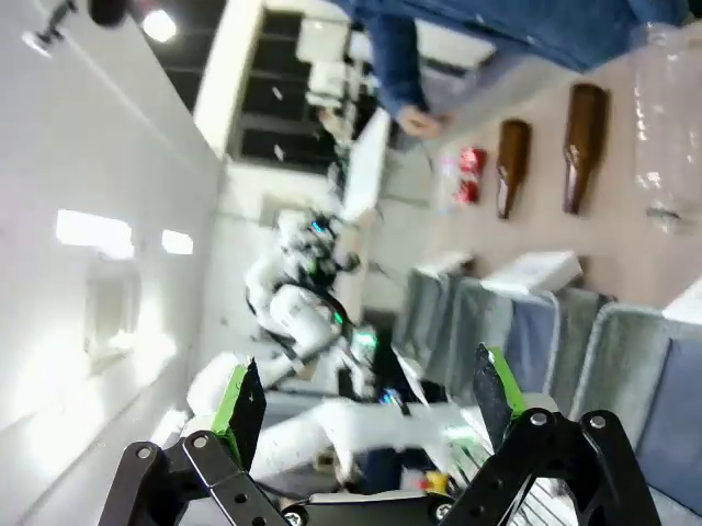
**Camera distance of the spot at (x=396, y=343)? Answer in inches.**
39.9 in

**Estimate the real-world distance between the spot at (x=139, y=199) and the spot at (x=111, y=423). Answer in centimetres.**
214.1 cm

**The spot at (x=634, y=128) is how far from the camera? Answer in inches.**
15.9 in

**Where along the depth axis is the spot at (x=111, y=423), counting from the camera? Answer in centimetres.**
296.2 cm

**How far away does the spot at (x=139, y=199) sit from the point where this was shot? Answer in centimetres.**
347.9 cm

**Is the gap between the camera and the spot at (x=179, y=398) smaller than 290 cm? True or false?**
false

